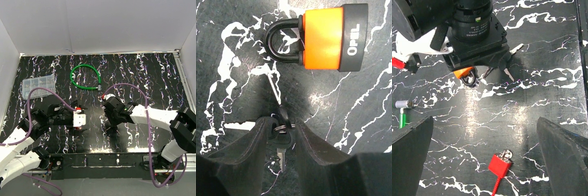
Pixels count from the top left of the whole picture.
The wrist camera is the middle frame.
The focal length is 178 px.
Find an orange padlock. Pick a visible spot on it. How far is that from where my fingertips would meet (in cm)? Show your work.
Where the fingertips would meet: at (273, 120), depth ~ 14.9 cm
Orange padlock: at (323, 37), depth ~ 12.1 cm
Ahead = object depth - fingertip depth = 12.1 - 14.9 = -2.8 cm
Right of the fingertips ~ 3.6 cm
Down from the fingertips ~ -6.0 cm
Distance = sqrt(ahead**2 + right**2 + down**2) = sqrt((-2.8)**2 + 3.6**2 + (-6.0)**2) = 7.5 cm
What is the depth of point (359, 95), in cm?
16.0
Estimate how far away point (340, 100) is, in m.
0.162
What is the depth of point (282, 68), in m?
0.152
